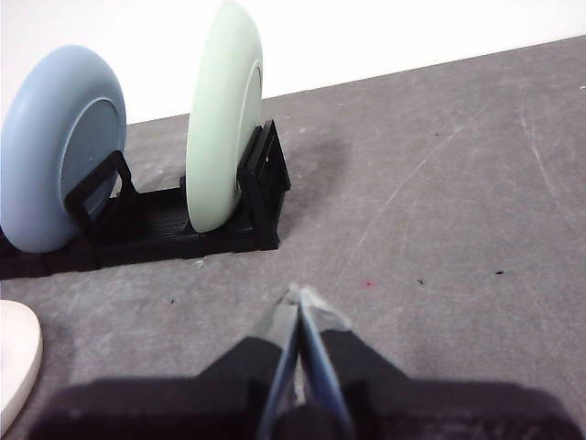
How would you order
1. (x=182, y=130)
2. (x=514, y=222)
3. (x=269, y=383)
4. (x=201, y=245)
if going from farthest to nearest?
(x=182, y=130) > (x=201, y=245) > (x=514, y=222) > (x=269, y=383)

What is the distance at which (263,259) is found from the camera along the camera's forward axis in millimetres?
363

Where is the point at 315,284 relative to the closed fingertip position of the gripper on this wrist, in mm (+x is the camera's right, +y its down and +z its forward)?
(12, 26, 188)

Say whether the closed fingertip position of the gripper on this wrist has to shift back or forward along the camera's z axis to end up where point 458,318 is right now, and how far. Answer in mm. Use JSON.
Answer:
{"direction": "forward", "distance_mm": 132}

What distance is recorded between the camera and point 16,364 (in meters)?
0.29

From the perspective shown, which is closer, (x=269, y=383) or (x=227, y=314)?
(x=269, y=383)

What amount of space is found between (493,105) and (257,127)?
0.31m

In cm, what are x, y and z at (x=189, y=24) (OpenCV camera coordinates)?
(-19.1, -33.7, 71.8)

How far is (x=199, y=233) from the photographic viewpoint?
0.37 m

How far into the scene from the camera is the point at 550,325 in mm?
247

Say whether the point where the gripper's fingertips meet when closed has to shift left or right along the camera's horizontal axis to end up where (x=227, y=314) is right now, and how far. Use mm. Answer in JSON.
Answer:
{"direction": "left", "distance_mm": 55}

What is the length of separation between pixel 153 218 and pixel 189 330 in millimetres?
191

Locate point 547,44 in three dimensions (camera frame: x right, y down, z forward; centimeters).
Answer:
(39.8, -28.1, 66.7)

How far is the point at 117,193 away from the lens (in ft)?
1.61

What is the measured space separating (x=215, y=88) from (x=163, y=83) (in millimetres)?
562

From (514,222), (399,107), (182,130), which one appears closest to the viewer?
(514,222)

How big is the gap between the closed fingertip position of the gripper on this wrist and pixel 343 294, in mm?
178

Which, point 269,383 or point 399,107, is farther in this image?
point 399,107

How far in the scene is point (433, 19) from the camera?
2.230 ft

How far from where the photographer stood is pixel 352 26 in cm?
69.8

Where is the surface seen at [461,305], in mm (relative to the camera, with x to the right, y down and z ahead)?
(106, 57, 273)

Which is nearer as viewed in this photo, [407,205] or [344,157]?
[407,205]

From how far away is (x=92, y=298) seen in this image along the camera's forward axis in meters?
0.37

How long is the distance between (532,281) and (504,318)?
39 mm

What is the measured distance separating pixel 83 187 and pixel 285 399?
14.28 inches

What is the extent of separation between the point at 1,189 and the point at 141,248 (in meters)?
0.12

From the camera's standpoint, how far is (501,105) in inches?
20.31
